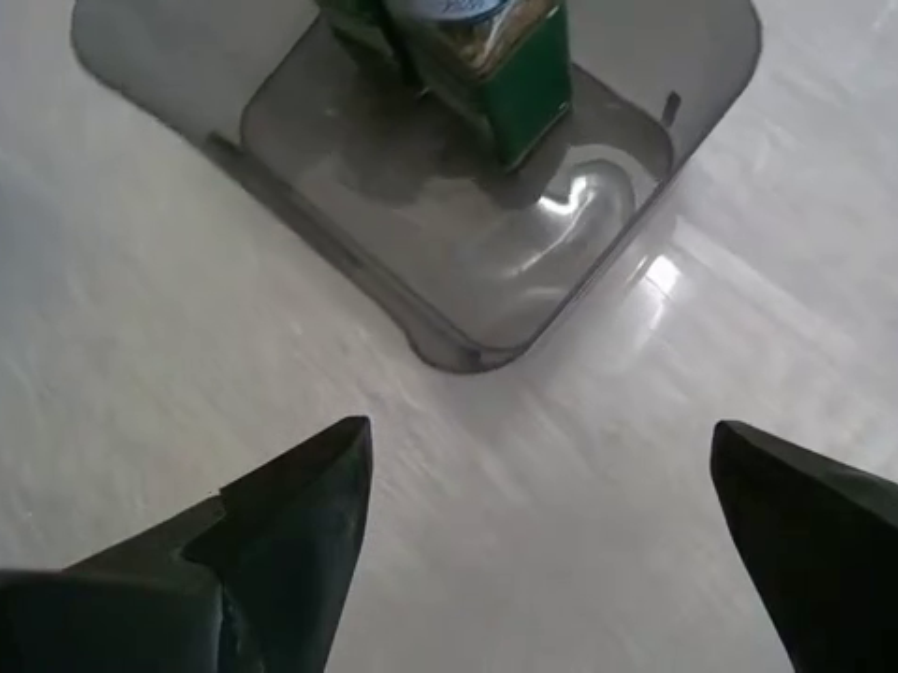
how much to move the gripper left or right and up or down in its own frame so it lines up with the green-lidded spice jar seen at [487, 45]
1.0 cm left, 7.4 cm up
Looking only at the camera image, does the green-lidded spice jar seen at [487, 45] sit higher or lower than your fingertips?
higher
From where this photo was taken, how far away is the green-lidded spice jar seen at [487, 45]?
17.6 cm
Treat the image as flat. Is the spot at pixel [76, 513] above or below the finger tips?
below
